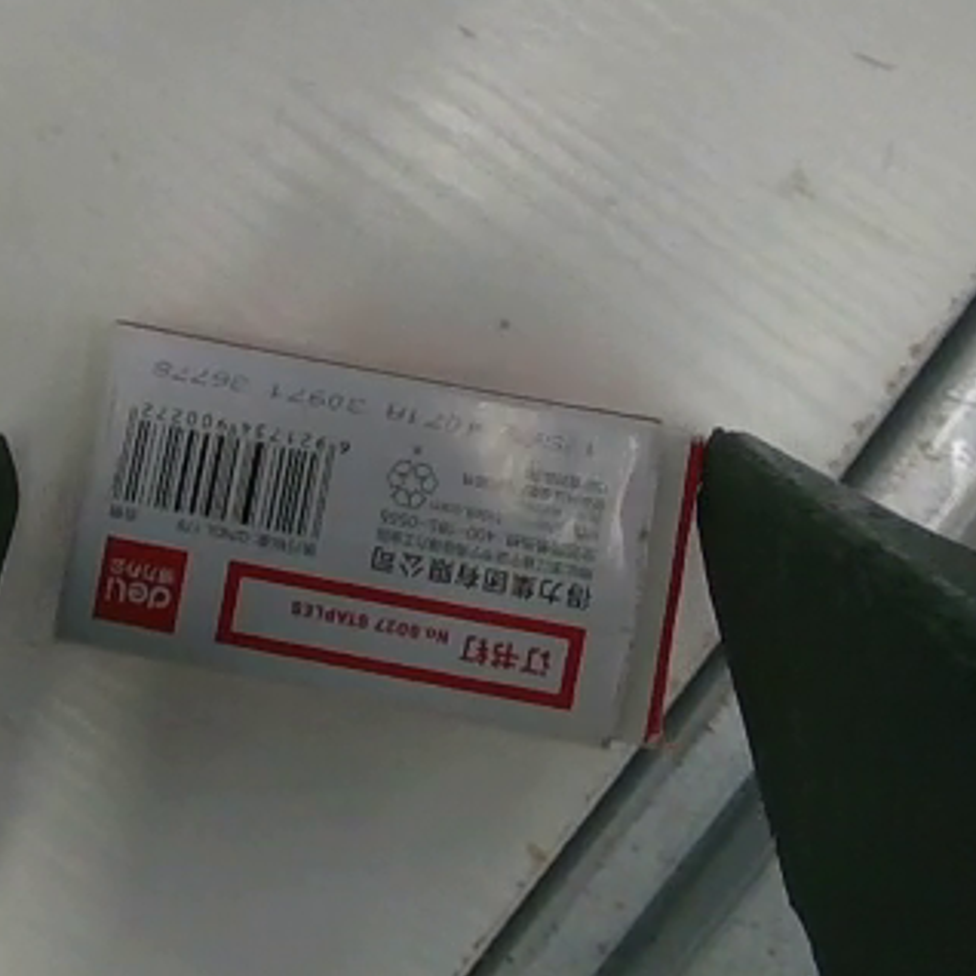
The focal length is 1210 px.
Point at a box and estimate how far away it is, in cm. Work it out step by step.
Position in the image: (296, 517)
Edge pixels: (91, 484), (677, 591)
Size in the image = √((677 - 91)² + (591 - 484)²) = 596 px
Physical size ≈ 7.3 cm
Depth = focal length · physical size / size in the image = 1210 · 7.3 / 596 = 14.8 cm
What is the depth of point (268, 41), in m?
0.15
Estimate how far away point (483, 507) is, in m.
0.14
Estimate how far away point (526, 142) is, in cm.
15.4
